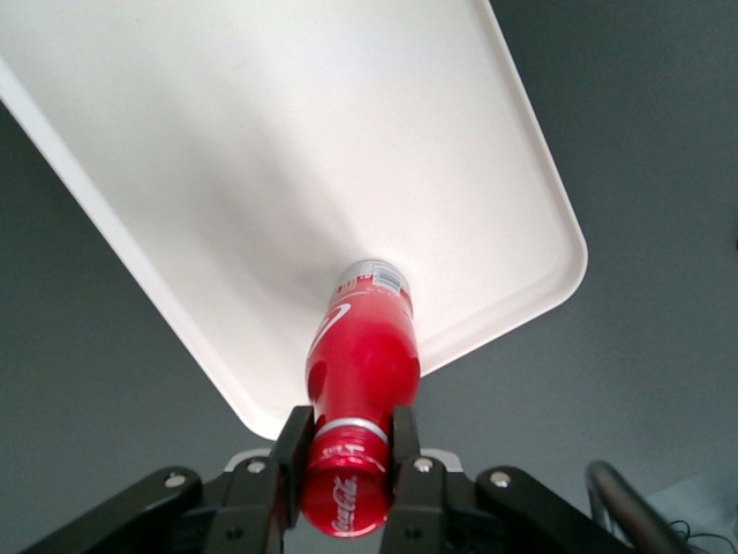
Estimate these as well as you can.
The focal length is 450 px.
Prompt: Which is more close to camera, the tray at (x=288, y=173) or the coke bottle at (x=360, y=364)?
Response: coke bottle

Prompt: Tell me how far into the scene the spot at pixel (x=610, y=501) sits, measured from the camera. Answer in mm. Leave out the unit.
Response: 273

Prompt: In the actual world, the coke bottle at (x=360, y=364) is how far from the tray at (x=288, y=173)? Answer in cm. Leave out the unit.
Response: 15.3

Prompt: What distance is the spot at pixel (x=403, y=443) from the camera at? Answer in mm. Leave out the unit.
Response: 122

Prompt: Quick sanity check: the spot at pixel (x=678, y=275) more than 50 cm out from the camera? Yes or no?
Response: no

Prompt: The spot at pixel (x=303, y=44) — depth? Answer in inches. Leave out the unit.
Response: 10.0

